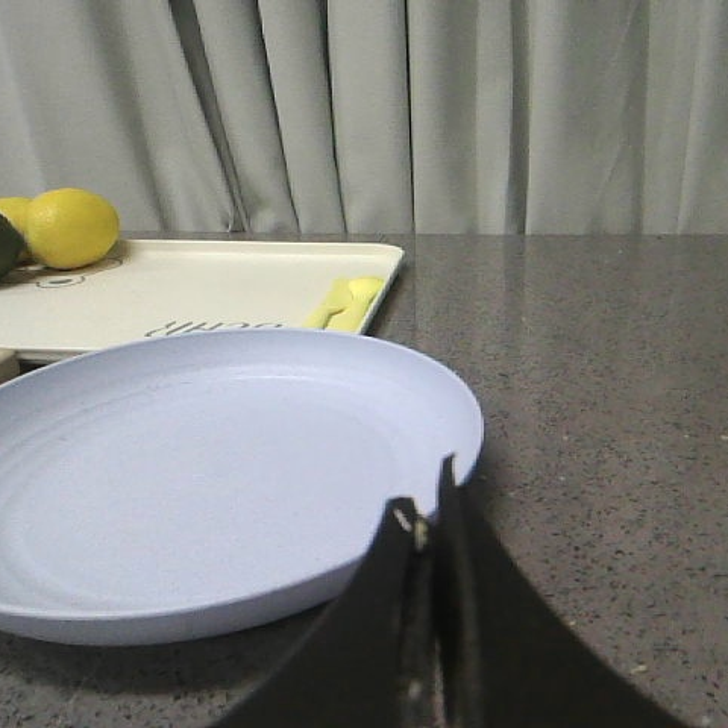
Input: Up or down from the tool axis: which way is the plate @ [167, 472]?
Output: down
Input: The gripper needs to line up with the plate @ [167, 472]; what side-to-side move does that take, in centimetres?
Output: left by 11.3 centimetres
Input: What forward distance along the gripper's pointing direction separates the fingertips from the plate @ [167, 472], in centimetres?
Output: 18.6 centimetres
